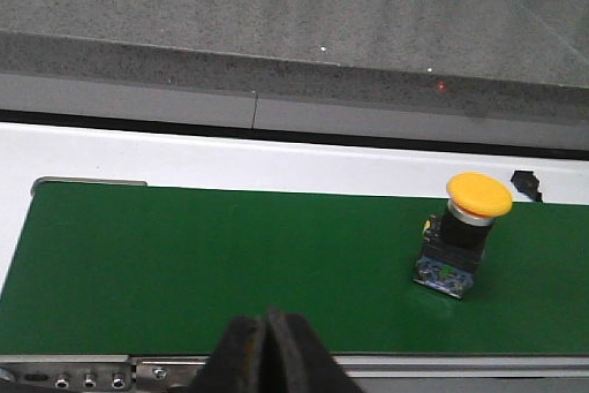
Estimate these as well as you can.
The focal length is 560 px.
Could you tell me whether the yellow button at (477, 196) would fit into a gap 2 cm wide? nope
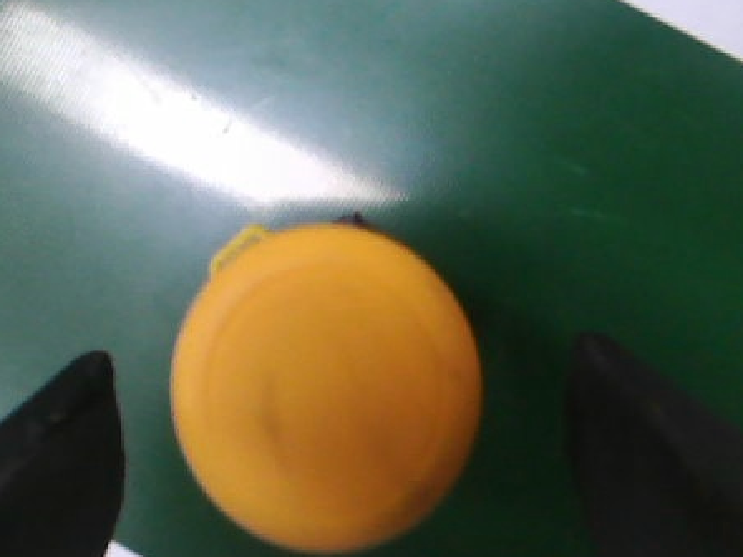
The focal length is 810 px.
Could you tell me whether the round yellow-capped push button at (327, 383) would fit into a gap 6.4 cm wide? yep
